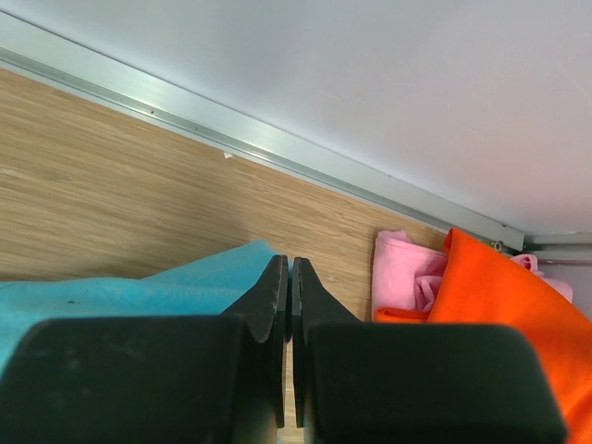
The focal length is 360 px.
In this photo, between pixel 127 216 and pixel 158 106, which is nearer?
pixel 127 216

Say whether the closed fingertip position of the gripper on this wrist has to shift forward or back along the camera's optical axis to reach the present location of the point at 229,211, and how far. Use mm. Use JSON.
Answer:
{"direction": "forward", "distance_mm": 107}

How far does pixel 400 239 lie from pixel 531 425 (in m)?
0.282

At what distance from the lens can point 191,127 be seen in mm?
261

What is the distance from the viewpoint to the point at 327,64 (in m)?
0.200

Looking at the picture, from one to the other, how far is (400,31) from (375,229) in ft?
0.560

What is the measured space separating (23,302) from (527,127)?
302 mm

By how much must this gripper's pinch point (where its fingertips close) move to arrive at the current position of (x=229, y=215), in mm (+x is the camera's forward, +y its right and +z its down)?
(106, -45, -22)

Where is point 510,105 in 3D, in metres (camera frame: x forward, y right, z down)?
(0.198, 0.117, -0.064)

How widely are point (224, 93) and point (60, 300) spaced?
168 millimetres

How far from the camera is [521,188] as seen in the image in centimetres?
30.0

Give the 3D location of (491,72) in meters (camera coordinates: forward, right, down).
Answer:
(0.176, 0.095, -0.073)

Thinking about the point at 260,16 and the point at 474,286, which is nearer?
the point at 260,16

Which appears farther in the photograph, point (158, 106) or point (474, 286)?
point (474, 286)

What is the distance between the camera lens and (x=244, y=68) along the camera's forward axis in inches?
8.78

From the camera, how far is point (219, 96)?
0.264 m

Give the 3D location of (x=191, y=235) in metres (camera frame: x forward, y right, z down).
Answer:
(0.244, -0.072, 0.009)

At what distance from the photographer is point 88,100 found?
0.224 m

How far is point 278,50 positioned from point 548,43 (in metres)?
0.127

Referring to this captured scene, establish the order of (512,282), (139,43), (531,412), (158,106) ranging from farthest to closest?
(512,282)
(158,106)
(139,43)
(531,412)

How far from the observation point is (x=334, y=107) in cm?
24.5

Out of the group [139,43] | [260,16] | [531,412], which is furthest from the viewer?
[139,43]

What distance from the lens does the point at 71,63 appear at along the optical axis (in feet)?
0.759

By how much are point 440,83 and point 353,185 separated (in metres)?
0.136

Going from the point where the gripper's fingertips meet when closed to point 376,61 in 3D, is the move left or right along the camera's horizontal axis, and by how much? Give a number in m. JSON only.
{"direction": "right", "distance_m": 0.044}

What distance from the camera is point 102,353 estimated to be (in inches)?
1.29

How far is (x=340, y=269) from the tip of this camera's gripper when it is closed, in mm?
147
